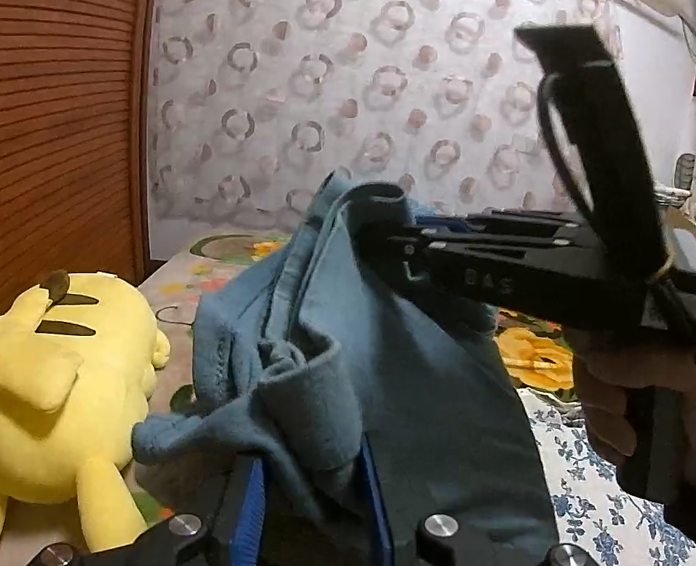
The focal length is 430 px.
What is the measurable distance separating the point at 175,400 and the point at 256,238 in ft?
2.494

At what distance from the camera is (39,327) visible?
42.3 centimetres

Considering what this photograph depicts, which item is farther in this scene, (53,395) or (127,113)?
(127,113)

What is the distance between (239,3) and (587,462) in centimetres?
197.6

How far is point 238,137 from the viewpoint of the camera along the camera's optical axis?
1.815m

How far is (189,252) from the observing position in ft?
3.726

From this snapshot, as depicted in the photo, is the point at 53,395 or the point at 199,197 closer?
the point at 53,395

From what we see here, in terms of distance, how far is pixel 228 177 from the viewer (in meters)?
1.890

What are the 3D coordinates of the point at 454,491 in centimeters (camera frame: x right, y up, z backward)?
(3.9, -7.2, -13.7)

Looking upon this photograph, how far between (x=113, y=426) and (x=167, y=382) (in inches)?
8.69

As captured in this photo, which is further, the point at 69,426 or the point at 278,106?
the point at 278,106

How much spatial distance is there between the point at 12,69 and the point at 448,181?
1736 millimetres

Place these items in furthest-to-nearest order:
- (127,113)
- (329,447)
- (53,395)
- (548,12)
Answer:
(548,12), (127,113), (53,395), (329,447)

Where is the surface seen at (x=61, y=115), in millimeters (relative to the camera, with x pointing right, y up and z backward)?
(-492, 319, -604)

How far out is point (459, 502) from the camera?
13.6 cm

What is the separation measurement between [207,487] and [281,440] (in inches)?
0.93

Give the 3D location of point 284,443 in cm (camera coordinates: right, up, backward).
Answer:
(-1.6, -4.0, -10.2)

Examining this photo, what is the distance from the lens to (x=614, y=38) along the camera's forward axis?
1566 millimetres

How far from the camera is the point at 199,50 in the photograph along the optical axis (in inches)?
64.68

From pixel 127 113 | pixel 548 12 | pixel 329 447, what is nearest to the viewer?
pixel 329 447

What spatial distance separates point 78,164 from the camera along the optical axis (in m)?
0.696

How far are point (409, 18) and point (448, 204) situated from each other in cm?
87.2

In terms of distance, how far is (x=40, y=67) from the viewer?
508 millimetres
